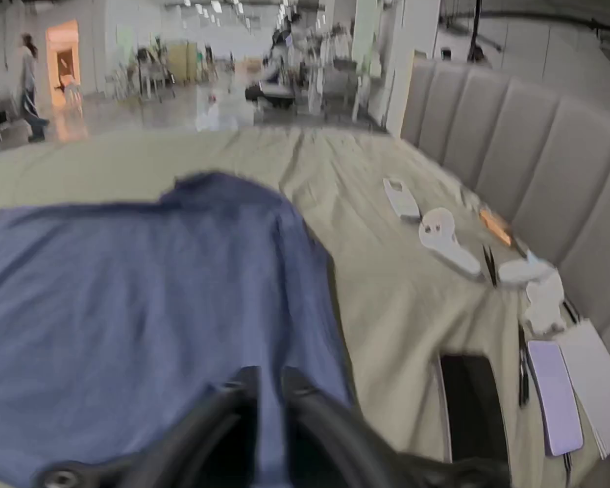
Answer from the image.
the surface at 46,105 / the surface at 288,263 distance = 812.4 cm.
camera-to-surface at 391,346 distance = 28.1 cm.
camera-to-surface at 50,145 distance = 71.3 cm.
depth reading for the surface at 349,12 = 414.7 cm.
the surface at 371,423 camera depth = 21.2 cm.
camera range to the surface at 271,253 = 37.2 cm.
